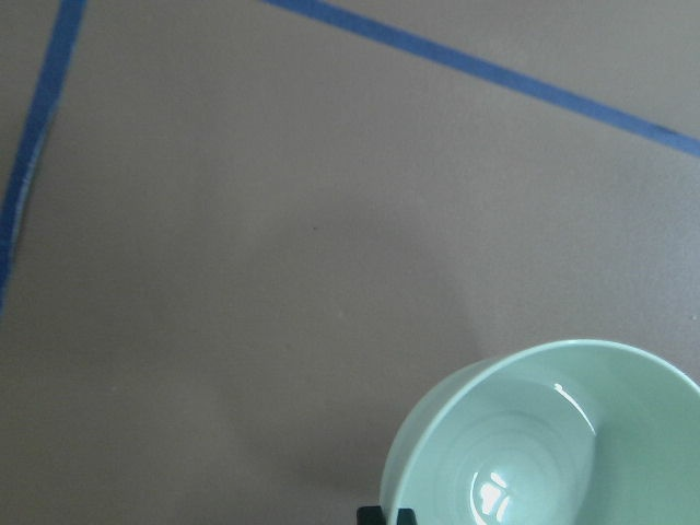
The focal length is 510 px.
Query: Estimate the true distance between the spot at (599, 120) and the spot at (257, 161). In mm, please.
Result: 196 millimeters
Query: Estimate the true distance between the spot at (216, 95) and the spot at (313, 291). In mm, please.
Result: 107 millimeters
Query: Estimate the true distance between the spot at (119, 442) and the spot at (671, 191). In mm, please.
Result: 325 millimeters
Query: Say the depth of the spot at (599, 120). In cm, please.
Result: 29.2 centimeters
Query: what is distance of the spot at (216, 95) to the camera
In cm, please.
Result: 24.9 centimeters
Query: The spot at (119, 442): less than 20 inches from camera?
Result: yes
